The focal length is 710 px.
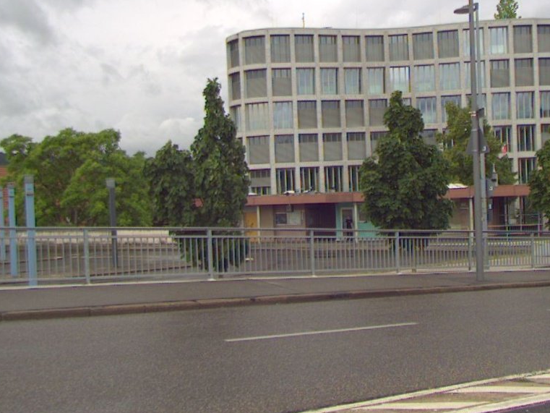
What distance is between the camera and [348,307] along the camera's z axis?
11.1 m

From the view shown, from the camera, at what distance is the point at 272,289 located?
12614 millimetres

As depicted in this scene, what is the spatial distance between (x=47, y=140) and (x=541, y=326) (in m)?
48.6

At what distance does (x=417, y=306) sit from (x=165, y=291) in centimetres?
409

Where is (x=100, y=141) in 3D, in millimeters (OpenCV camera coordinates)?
(-13609, -4876, 55491)

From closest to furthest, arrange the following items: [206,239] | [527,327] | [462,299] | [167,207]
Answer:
1. [527,327]
2. [462,299]
3. [206,239]
4. [167,207]

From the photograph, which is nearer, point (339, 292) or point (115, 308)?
point (115, 308)

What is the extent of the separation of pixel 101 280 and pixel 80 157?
168ft

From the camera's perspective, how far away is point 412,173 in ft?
57.3

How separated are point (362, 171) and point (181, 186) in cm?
516

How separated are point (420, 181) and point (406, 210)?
80 cm

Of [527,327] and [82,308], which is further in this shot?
[82,308]

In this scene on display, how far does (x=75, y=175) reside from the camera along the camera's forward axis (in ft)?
169

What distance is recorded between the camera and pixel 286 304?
11210 millimetres

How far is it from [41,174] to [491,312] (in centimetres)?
4867

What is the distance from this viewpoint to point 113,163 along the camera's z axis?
53966 mm

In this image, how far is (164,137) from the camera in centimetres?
1485

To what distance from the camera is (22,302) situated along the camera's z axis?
10429 mm

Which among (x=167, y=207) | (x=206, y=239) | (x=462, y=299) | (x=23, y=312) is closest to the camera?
(x=23, y=312)

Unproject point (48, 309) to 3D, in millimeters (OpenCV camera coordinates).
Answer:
(-3308, 1430, 10437)

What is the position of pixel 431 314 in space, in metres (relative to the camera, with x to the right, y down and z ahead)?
(2.22, 1.47, 10.11)

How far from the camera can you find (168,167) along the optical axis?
588 inches

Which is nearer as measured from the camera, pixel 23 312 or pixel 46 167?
pixel 23 312
